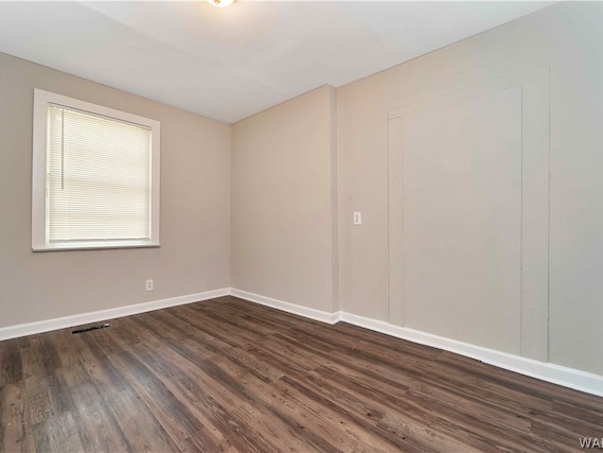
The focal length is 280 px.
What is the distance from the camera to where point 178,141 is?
11.9ft

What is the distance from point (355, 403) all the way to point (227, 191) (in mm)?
3334

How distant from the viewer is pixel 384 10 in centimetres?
201

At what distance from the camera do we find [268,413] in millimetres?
1558

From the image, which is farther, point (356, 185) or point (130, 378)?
point (356, 185)

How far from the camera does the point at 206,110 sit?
3.72 meters

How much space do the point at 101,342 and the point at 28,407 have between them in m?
0.92

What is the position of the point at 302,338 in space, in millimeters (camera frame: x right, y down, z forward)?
(5, 1041, 2604)

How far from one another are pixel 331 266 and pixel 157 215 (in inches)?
87.1

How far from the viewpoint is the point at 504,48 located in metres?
2.14

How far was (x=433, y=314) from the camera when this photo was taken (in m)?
2.48

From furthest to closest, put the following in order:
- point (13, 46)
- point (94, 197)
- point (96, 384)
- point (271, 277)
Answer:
point (271, 277) → point (94, 197) → point (13, 46) → point (96, 384)

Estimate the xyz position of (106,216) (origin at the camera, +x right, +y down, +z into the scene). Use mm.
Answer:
(-2194, -108, 3072)

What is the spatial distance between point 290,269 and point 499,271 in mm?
2078

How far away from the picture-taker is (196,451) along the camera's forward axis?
50.5 inches

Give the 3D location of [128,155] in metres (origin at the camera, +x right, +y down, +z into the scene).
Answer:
(-2.03, -0.84, 3.22)

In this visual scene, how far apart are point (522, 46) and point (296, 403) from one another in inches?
113

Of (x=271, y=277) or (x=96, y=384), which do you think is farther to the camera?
(x=271, y=277)

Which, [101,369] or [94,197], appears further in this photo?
[94,197]

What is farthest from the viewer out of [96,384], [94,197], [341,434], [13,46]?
[94,197]

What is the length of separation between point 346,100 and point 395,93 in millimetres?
561

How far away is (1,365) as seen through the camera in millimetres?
1962

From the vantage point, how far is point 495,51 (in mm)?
2181
